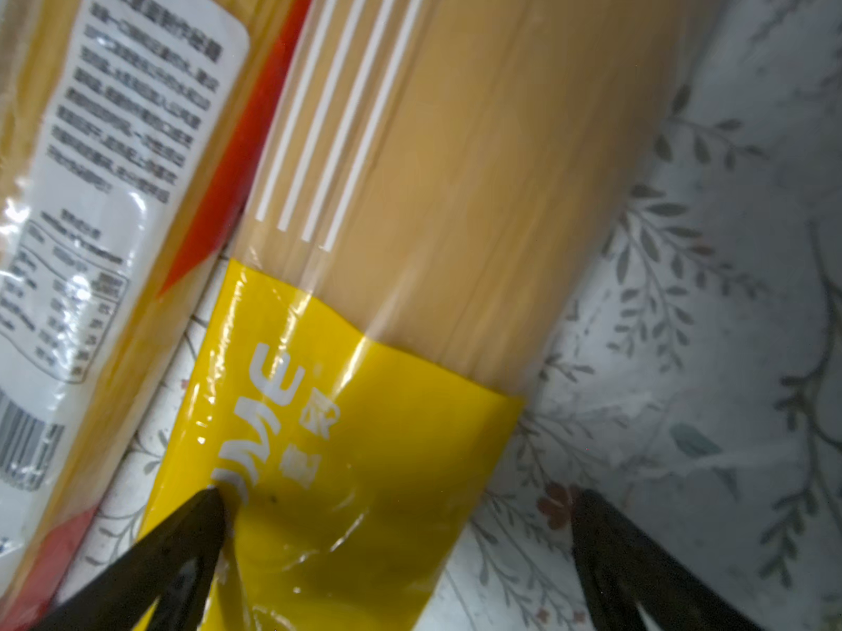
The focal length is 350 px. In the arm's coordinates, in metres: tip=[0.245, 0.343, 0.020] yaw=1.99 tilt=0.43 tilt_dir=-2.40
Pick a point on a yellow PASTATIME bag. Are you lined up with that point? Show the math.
Yellow PASTATIME bag: pixel (344, 441)
Spot straight below the gripper: (394, 509)
Gap right in the picture ≈ -0.009 m
Gap up in the picture ≈ 0.022 m
Picture right, in the arm's axes = (cos(yaw), sin(yaw)) = (cos(1.99), sin(1.99)) = (-0.407, 0.913)
Picture up, in the arm's axes = (-sin(yaw), cos(yaw)) = (-0.913, -0.407)
Move = gap right × picture right + gap up × picture up = -0.009 × (-0.407, 0.913) + 0.022 × (-0.913, -0.407) = (-0.016, -0.017) m
Target = tip + move = (0.245, 0.343) + (-0.016, -0.017) = (0.229, 0.326) m
Length of the move = √((-0.016)² + (-0.017)²) = 0.023 m
Lined up (within 0.02 m)? 0.023 ≥ 0.02, so no
